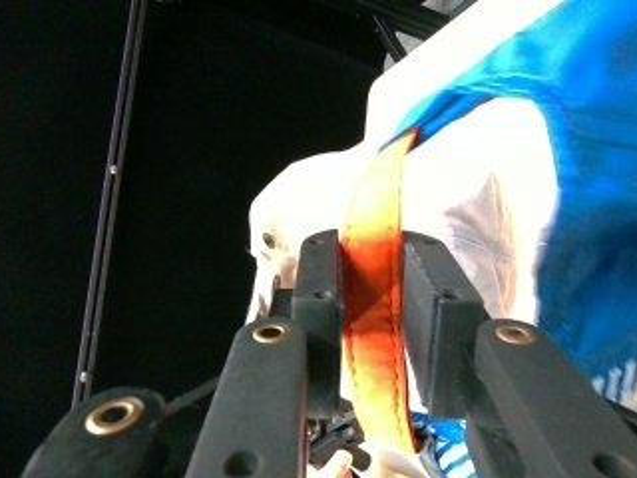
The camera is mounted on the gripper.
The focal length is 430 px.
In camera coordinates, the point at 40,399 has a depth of 1105mm.
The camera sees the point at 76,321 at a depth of 1136mm.
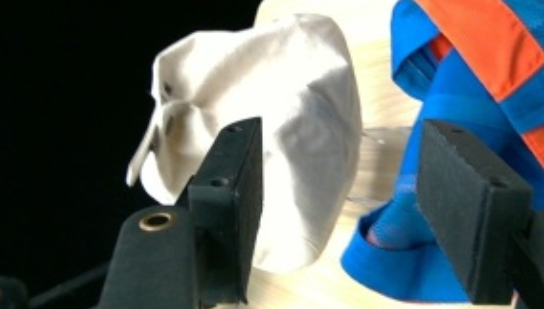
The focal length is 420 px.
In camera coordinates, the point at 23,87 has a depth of 1164mm.
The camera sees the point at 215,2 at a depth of 1493mm.
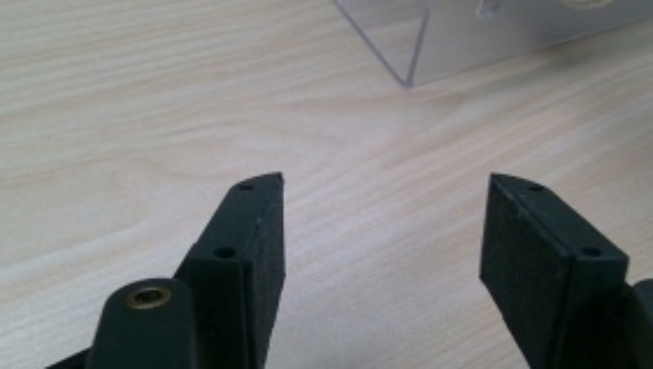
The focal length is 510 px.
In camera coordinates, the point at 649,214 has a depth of 172mm.
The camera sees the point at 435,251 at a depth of 155mm.
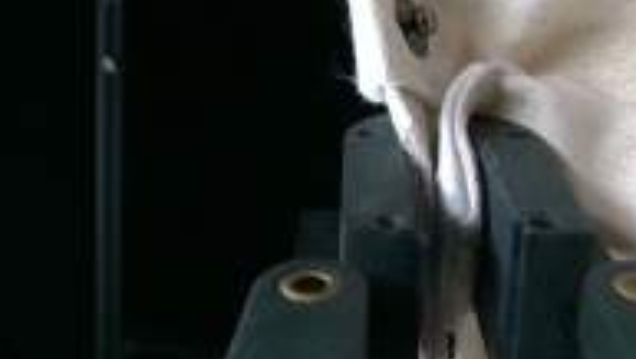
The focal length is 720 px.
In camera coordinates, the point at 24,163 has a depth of 1269mm.
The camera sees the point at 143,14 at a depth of 1228mm.
